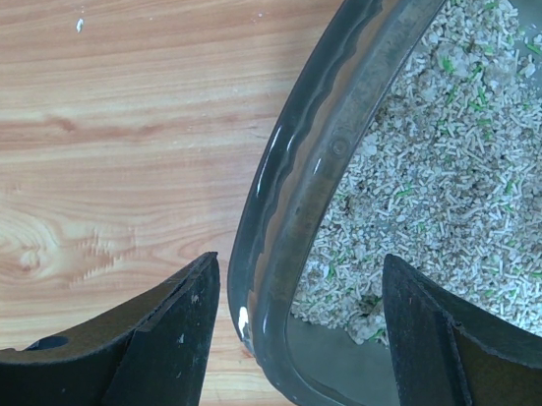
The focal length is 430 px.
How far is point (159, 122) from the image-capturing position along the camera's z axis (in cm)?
28.0

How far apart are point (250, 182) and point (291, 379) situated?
0.137m

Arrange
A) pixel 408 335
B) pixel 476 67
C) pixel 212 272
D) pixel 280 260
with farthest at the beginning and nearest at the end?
1. pixel 476 67
2. pixel 280 260
3. pixel 212 272
4. pixel 408 335

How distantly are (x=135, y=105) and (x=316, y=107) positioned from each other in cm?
16.2

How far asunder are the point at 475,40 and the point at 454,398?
21.2 cm

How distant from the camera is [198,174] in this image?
281mm

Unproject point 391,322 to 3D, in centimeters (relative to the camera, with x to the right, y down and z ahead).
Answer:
(3.8, 3.8, 13.1)

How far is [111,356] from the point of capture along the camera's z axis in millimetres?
65

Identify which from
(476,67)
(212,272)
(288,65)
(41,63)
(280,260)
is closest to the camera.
(212,272)

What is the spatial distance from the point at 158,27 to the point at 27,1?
0.283 feet

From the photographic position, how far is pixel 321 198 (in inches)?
6.21

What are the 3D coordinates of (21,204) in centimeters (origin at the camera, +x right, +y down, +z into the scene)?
(-17.0, 0.2, 30.2)

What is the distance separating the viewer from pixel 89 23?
0.276 metres

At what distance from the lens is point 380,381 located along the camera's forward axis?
0.252 metres

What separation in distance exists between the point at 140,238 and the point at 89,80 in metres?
0.107

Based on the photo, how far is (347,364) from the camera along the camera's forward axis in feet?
0.822

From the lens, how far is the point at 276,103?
267 mm

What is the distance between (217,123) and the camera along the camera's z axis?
275 millimetres

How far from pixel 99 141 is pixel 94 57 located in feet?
0.172

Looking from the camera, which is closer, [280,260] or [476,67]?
[280,260]

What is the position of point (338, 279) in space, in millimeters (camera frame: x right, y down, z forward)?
(43, 48, 262)

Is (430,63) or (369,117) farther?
(430,63)
